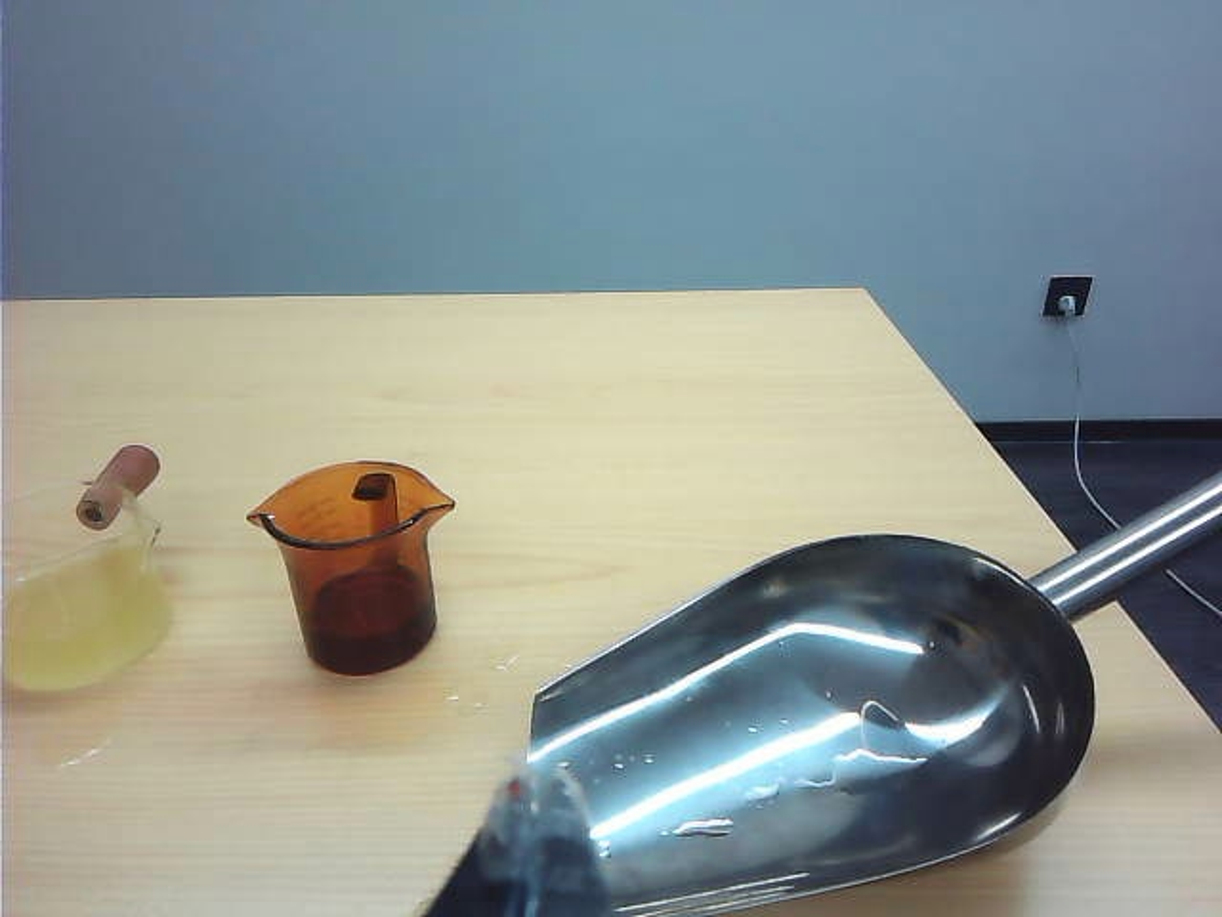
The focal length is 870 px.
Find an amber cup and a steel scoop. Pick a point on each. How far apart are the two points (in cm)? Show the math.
Amber cup: pixel (358, 566), depth: about 29.8 cm
Steel scoop: pixel (841, 707), depth: about 27.5 cm
Gap in the image plane: about 16.5 cm
Depth gap = 29.8 - 27.5 = 2.3 cm
Total distance = sqrt(gap in the image plane^2 + depth gap^2) = sqrt(16.5^2 + 2.3^2) = 16.7 cm
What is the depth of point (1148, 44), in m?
1.68
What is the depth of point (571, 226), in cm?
179.8
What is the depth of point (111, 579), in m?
0.34
